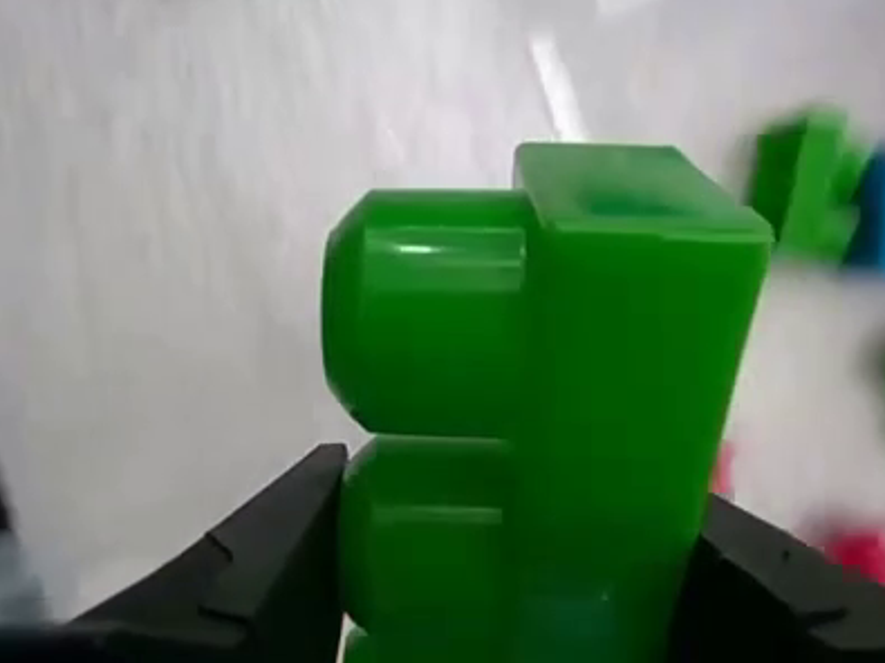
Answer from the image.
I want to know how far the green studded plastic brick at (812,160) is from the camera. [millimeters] 310 millimeters.
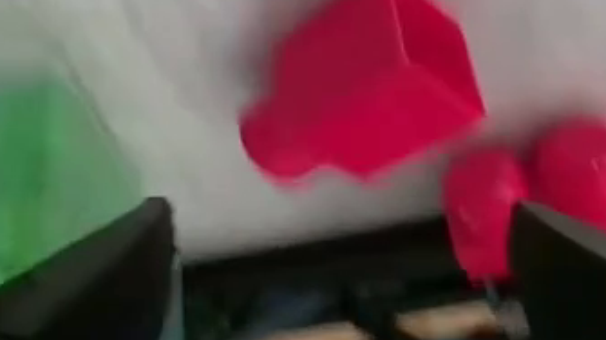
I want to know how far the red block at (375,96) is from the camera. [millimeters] 129 millimeters.
